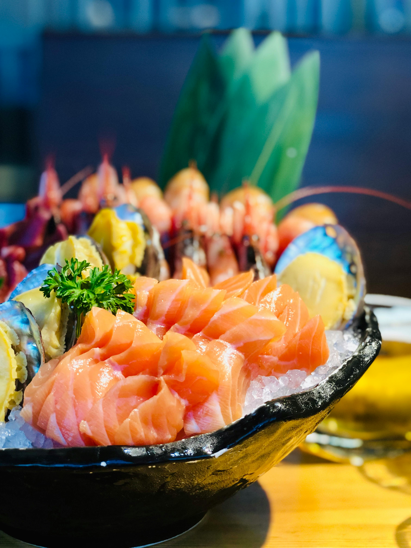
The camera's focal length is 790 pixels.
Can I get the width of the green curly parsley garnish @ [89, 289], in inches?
2.2 inches
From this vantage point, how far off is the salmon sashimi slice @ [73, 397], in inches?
17.4 inches
